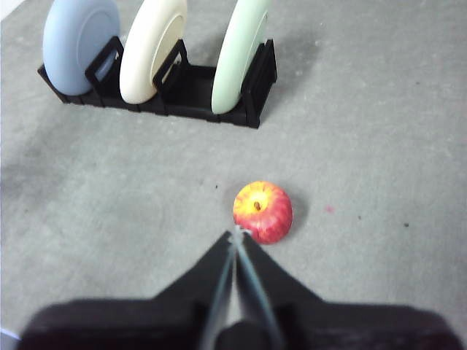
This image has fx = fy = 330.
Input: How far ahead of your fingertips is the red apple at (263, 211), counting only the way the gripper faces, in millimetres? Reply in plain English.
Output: The gripper's remaining advance to be level with the red apple at (263, 211) is 216mm.
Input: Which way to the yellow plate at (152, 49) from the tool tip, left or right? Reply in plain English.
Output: With the gripper as reference, the yellow plate at (152, 49) sits to the left.
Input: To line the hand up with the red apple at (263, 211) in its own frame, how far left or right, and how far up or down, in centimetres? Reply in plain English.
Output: The sideways and vertical offset from the gripper's axis to the red apple at (263, 211) is 3cm to the right and 10cm down.
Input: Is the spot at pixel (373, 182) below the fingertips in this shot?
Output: No.
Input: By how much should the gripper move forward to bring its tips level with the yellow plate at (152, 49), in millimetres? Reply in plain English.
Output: Only counting the approach direction, the yellow plate at (152, 49) is forward of the fingertip plane by 364mm.
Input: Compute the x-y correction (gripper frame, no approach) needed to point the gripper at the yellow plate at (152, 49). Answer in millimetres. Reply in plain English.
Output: The in-plane displacement from the gripper axis to the yellow plate at (152, 49) amounts to 117mm to the left and 67mm up.
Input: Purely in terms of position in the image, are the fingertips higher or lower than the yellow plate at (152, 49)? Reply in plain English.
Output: In the image, the fingertips appear lower than the yellow plate at (152, 49).
